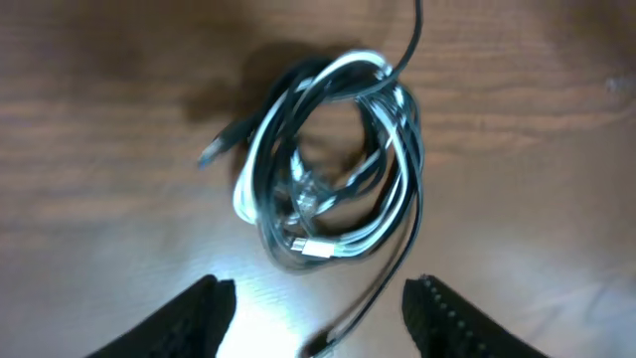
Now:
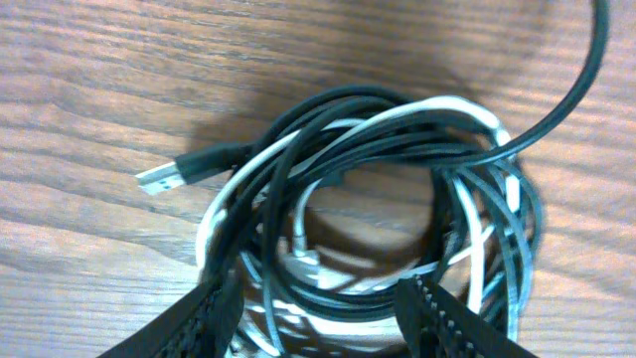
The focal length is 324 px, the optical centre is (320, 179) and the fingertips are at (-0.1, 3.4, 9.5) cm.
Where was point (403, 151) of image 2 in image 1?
[337, 93]
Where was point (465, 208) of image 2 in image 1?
[379, 116]
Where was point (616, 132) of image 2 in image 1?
[442, 62]
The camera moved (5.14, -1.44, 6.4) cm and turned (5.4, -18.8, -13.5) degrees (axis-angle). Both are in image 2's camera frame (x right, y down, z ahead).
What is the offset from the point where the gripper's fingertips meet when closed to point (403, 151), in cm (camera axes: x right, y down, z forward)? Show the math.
In image 1: (337, 93)
Lens distortion: small
With the camera's turn undone = (337, 93) rotated by (-5.4, 18.8, 13.5) degrees = (465, 139)
Disparity in x = 465 − 403 = 62 px
Pixels from centre = 465 − 320 = 145 px
Depth = (focal length × move right − pixels from centre × move ahead) / disparity = (324 × 5.14 − 145 × 6.4) / 62 = (1665.36 − 928) / 62 = 737.36 / 62 = 11.9 cm
Right of the camera = (x − centre x) × depth / focal length = (403 − 320) × 11.9 / 324 = 3.0 cm
Down from the camera = (y − centre y) × depth / focal length = (151 − 179) × 11.9 / 324 = -1.0 cm
From the fingertips = (right, down, depth) − fingertips = (3.0, -1.0, 11.9) − (-0.1, 3.4, 9.5) = (3.1, -4.4, 2.4) cm
Would closing now pinch that exact spot? no
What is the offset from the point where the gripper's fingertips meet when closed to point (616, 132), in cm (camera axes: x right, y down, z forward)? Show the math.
In image 1: (442, 62)
Lens distortion: small
With the camera's turn undone = (442, 62) rotated by (-5.4, 18.8, 13.5) degrees = (607, 125)
Disparity in x = 607 − 616 = -9 px, too small to triangulate
Depth by eye ≈ 14.4 cm
Right of the camera = (x − centre x) × depth / focal length = (616 − 320) × 14.4 / 324 = 13.2 cm
Down from the camera = (y − centre y) × depth / focal length = (132 − 179) × 14.4 / 324 = -2.1 cm
From the fingertips = (right, down, depth) − fingertips = (13.2, -2.1, 14.4) − (-0.1, 3.4, 9.5) = (13.3, -5.5, 4.9) cm
Would closing now pinch that exact spot? no
